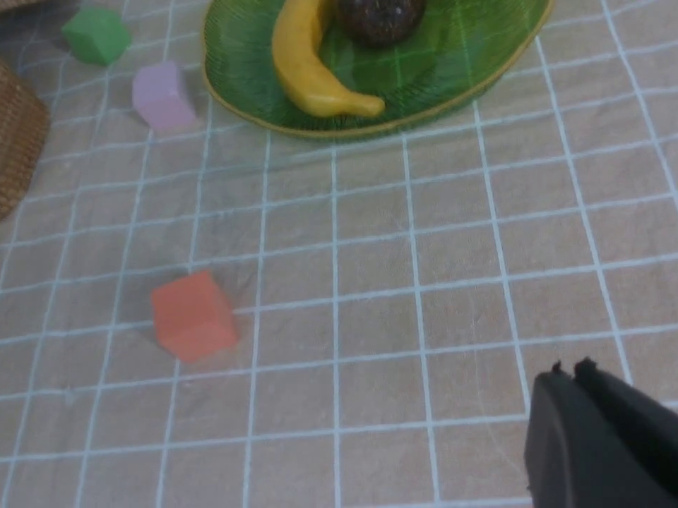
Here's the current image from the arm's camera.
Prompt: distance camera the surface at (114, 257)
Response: Close to 43.4 cm.

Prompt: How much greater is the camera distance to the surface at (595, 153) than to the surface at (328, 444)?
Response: 5.5 cm farther.

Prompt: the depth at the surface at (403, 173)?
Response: Depth: 41.2 cm.

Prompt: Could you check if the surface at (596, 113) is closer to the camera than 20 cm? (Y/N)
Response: N.

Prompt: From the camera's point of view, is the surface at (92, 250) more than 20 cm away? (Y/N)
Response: Y.

